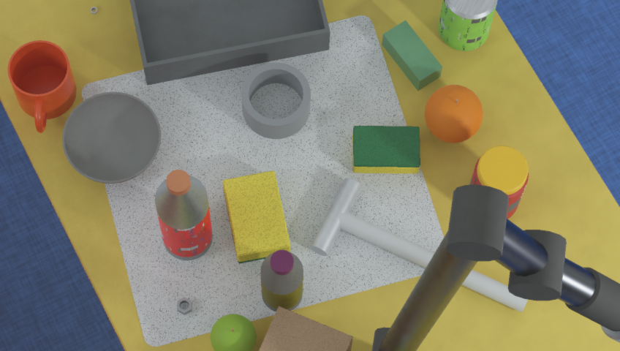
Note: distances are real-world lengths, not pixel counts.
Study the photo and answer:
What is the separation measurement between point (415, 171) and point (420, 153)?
0.089 ft

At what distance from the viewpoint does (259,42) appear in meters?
2.25

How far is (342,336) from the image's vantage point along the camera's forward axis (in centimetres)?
208.8

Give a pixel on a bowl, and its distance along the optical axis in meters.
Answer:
(111, 137), 2.256 meters

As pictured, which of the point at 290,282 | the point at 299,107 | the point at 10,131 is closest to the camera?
the point at 290,282

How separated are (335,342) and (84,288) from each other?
3.345 feet

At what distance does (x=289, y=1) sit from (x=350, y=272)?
420 millimetres

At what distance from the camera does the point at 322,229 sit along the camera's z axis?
7.184 ft

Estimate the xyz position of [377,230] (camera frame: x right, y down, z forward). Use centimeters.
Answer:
(9.2, 7.5, 218.9)

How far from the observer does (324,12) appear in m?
2.27

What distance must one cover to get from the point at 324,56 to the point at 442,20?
0.579ft

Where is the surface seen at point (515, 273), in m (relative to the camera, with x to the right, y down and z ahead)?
(0.205, 0.097, 1.608)

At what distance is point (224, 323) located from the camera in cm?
211.0

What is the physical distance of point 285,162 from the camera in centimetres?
225.1

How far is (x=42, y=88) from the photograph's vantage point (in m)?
2.28

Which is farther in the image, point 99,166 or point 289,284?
point 99,166

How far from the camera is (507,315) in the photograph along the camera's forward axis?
2.18m

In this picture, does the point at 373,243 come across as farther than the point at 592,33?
No
